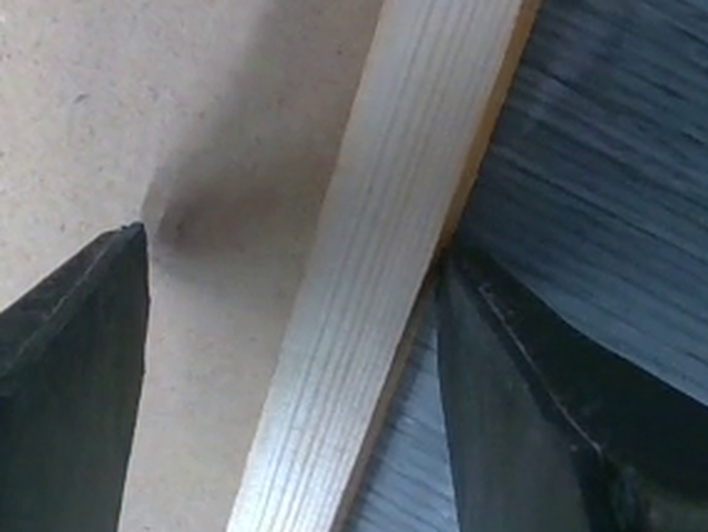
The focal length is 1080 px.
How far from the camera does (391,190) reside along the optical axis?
148 mm

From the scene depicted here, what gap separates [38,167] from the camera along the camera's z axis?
166mm

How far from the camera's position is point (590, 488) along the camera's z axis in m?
0.071

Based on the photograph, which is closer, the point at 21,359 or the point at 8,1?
the point at 21,359

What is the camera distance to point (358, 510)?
7.26 inches

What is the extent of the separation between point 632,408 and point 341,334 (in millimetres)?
78

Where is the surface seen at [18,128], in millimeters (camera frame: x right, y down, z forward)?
(-52, -21, 163)

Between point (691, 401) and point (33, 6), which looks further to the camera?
point (33, 6)

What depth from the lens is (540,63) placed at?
13.8 cm

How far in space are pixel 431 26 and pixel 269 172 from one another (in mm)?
34

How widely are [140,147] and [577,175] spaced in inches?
2.50

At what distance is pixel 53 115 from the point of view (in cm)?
16.0

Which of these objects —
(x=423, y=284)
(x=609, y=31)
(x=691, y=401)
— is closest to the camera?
(x=691, y=401)

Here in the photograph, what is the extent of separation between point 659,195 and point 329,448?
66mm

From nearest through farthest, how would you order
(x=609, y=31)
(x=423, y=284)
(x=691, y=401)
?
(x=691, y=401) → (x=609, y=31) → (x=423, y=284)

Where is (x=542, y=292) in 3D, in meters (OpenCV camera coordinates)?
(0.026, 0.003, 0.153)

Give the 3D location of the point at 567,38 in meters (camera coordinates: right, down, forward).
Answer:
(0.027, -0.029, 0.135)

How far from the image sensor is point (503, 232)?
151mm

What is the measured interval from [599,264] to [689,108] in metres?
0.025

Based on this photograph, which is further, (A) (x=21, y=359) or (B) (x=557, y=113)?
(B) (x=557, y=113)

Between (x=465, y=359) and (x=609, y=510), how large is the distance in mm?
52

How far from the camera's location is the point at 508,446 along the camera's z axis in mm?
97

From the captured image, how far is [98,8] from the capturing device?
149mm
